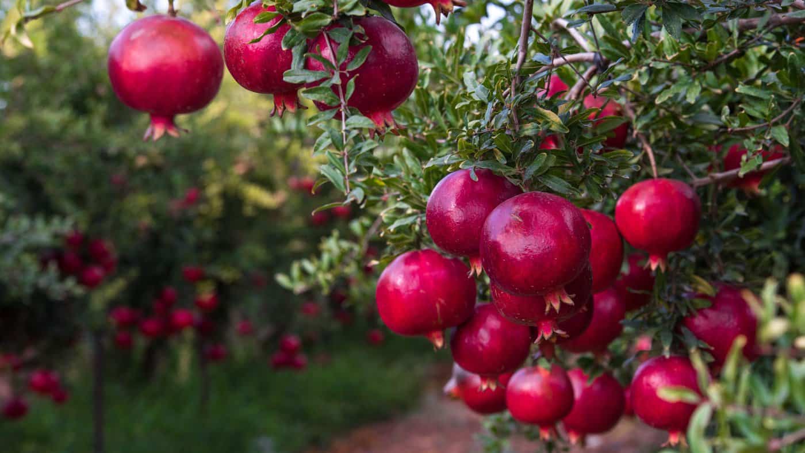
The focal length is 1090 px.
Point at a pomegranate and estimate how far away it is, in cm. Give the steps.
Location: (165, 69)
Edges: (128, 26), (197, 110)
Apparent span = sqrt((197 - 128)**2 + (110 - 26)**2) = 109 px
Physical span ~ 9.0 cm
Distance from the camera = focal length * physical span / apparent span = 1090 * 9.0 / 109 = 90.0 cm
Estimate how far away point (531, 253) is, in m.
0.768
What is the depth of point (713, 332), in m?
0.960
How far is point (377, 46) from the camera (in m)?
0.803
